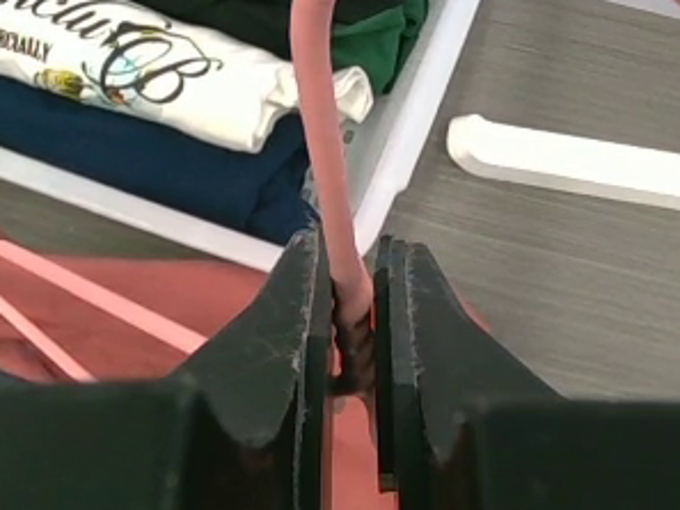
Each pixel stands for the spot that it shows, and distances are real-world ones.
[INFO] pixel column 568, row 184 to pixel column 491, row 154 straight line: 5.2 cm.
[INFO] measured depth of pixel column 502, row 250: 53.3 cm.
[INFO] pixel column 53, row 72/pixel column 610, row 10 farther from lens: Pixel column 610, row 10.
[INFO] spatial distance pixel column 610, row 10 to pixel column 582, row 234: 17.4 cm.
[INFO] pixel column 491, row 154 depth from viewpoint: 53.4 cm.
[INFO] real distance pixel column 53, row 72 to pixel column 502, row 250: 27.2 cm.
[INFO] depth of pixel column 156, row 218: 42.6 cm.
